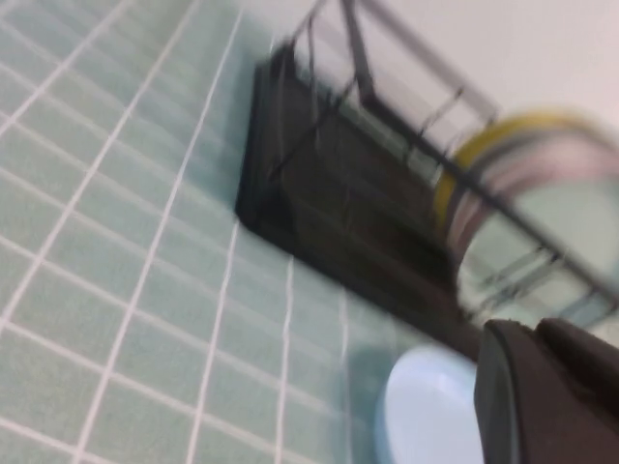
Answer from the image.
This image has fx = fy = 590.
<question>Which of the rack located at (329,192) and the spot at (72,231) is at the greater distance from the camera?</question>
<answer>rack located at (329,192)</answer>
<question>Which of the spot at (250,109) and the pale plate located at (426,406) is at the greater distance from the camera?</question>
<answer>spot at (250,109)</answer>
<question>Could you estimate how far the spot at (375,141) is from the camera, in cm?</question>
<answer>69.6</answer>
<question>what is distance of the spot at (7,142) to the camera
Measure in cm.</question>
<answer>33.0</answer>
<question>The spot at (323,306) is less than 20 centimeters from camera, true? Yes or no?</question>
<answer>No.</answer>
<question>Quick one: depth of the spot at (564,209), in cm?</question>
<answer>54.2</answer>
